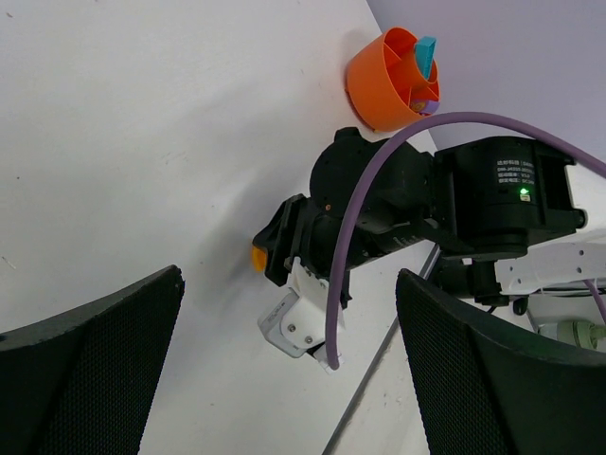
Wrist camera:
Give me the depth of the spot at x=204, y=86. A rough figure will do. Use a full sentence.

The spot at x=204, y=86 lies at roughly 429 mm from the camera.

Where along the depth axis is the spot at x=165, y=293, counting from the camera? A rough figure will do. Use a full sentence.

The z-distance from the camera to the spot at x=165, y=293 is 132 mm.

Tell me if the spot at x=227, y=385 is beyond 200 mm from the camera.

yes

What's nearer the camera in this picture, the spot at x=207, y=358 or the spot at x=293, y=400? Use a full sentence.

Of the spot at x=207, y=358 and the spot at x=293, y=400, nearest the camera position is the spot at x=207, y=358.

